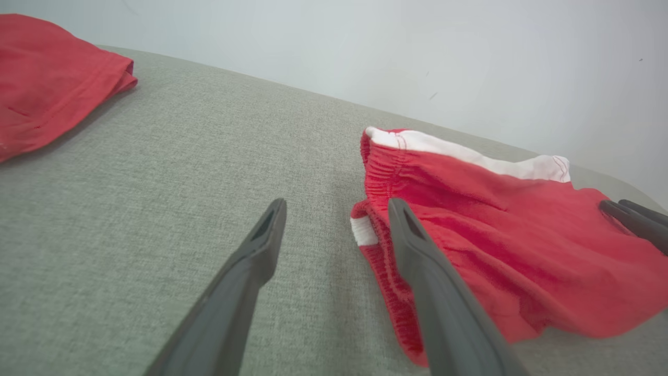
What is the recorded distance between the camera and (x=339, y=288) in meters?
0.14

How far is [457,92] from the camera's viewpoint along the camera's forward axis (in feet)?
1.75

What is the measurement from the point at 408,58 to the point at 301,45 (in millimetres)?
211

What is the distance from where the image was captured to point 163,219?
14.3 centimetres

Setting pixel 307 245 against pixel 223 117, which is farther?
pixel 223 117

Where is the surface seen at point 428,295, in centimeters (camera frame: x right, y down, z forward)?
(2.6, 2.7, 7.0)

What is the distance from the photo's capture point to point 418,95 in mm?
539

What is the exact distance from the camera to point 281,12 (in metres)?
0.44

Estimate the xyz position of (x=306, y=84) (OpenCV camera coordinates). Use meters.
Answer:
(-0.058, -0.239, 0.520)

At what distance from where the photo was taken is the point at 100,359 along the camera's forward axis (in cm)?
9.6

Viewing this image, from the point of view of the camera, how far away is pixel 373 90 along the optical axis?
0.53 metres

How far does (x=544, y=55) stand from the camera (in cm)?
48.7

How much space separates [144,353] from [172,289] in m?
0.03

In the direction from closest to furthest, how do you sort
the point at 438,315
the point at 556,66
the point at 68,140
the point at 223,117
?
the point at 438,315 < the point at 68,140 < the point at 223,117 < the point at 556,66

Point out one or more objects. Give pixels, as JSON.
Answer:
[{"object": "elastic waistband", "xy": [386, 172]}]

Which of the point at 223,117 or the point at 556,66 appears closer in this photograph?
the point at 223,117

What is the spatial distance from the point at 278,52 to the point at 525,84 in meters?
0.52

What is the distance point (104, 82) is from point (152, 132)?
6.6 centimetres
